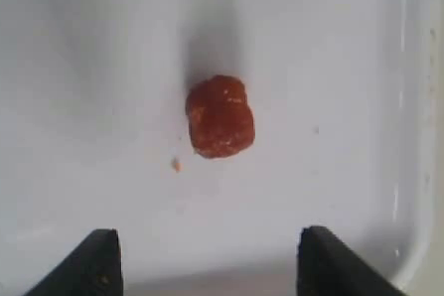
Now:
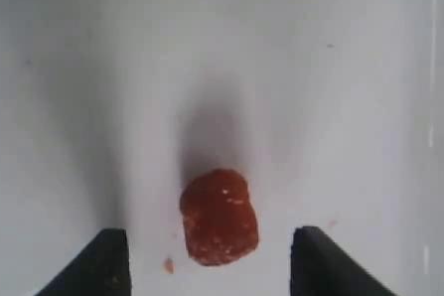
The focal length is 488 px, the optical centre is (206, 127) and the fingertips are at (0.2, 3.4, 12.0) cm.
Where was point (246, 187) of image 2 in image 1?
[244, 89]
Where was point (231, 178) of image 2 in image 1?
[231, 82]
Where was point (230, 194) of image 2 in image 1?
[230, 94]
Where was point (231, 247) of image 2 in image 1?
[232, 140]
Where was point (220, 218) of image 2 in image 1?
[222, 114]
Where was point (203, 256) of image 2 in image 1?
[208, 147]
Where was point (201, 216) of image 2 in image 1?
[205, 111]
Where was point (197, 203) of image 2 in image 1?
[202, 101]
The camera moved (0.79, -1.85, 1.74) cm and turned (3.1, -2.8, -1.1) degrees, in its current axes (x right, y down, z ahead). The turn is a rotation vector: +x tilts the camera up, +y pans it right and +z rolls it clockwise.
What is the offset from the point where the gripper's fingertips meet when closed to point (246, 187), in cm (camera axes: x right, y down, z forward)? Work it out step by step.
Match in image 1: (244, 89)
Lens distortion: small
Corrected for the turn = (244, 89) rotated by (-3.1, 2.8, 1.1) degrees = (268, 116)
Shift in y = 116 − 187 = -71 px
Pixels from centre = 116 − 127 = -11 px
Depth = (focal length × move down − pixels from centre × move ahead) / shift = (488 × (-1.85) − (-11) × 1.74) / (-71) = (-902.8 − (-19.14)) / (-71) = -883.66 / (-71) = 12.4 cm
Right of the camera = (x − centre x) × depth / focal length = (246 − 206) × 12.4 / 488 = 1.0 cm
Down from the camera = (y − centre y) × depth / focal length = (187 − 127) × 12.4 / 488 = 1.5 cm
Offset = (right, down, depth) − fingertips = (1.0, 1.5, 12.4) − (0.2, 3.4, 12.0) = (0.8, -1.9, 0.4) cm
Is that point where the fingertips would close? maybe
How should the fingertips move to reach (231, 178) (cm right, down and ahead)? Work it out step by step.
Match in image 1: (231, 82)
Lens distortion: small
Corrected for the turn = (231, 82) rotated by (-3.1, 2.8, 1.1) degrees = (255, 109)
Shift in y = 109 − 178 = -69 px
Pixels from centre = 109 − 127 = -18 px
Depth = (focal length × move down − pixels from centre × move ahead) / shift = (488 × (-1.85) − (-18) × 1.74) / (-69) = (-902.8 − (-31.32)) / (-69) = -871.48 / (-69) = 12.6 cm
Right of the camera = (x − centre x) × depth / focal length = (231 − 206) × 12.6 / 488 = 0.6 cm
Down from the camera = (y − centre y) × depth / focal length = (178 − 127) × 12.6 / 488 = 1.3 cm
Offset = (right, down, depth) − fingertips = (0.6, 1.3, 12.6) − (0.2, 3.4, 12.0) = (0.4, -2.1, 0.6) cm
Is that point where the fingertips would close? maybe
